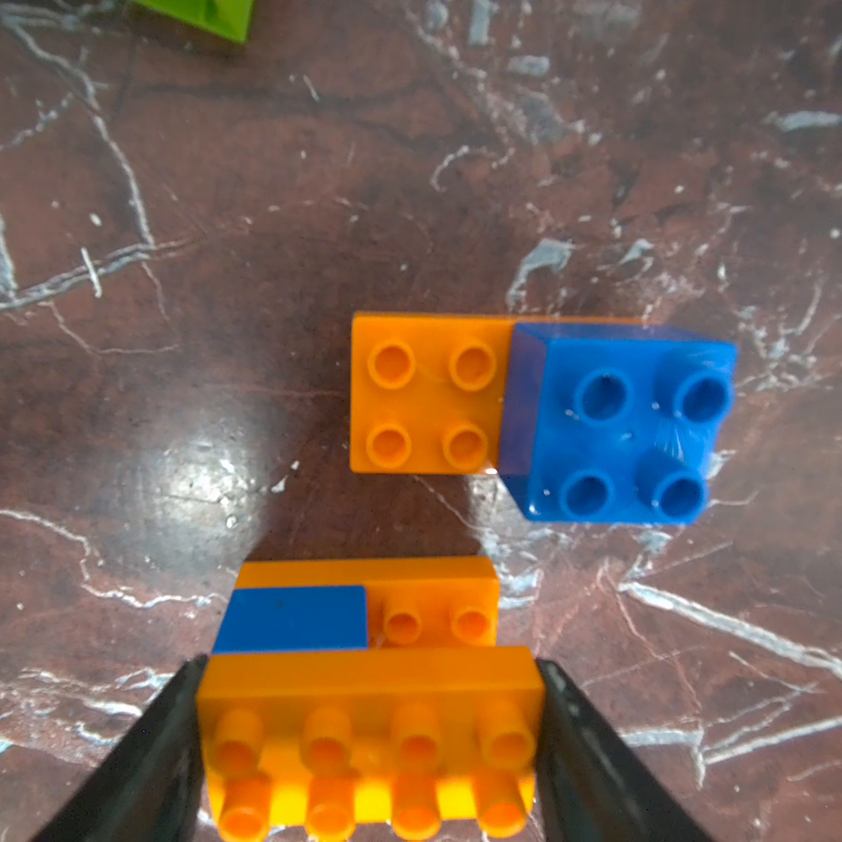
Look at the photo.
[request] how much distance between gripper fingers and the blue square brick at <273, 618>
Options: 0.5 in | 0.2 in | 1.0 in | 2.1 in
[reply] 1.0 in
